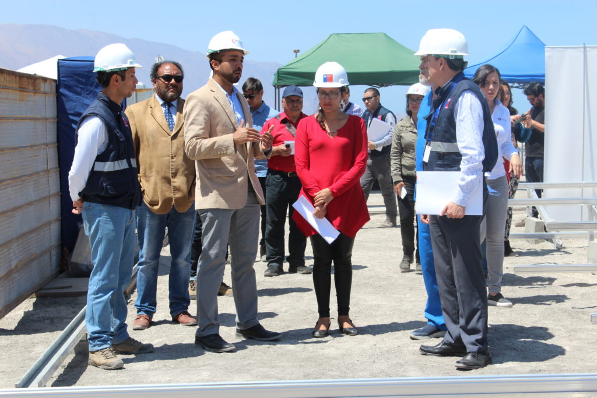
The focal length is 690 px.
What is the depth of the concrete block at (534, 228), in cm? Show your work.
Edges: (534, 217), (534, 243)
Actual size ≈ 35.4 cm
Apparent size = 243 − 217 = 26 px
Distance from the camera = focal length × actual size / apparent size = 690 × 35.4 / 26 = 939.5 cm
